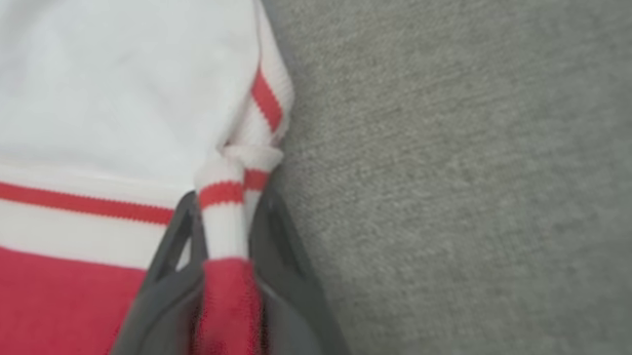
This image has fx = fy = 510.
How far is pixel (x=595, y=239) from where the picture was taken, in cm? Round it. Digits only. 9
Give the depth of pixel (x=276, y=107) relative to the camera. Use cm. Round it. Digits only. 10
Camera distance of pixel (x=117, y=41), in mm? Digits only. 110
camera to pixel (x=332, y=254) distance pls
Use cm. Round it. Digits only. 9
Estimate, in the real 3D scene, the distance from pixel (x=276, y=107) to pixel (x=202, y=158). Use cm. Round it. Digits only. 2
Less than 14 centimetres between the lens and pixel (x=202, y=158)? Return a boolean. true
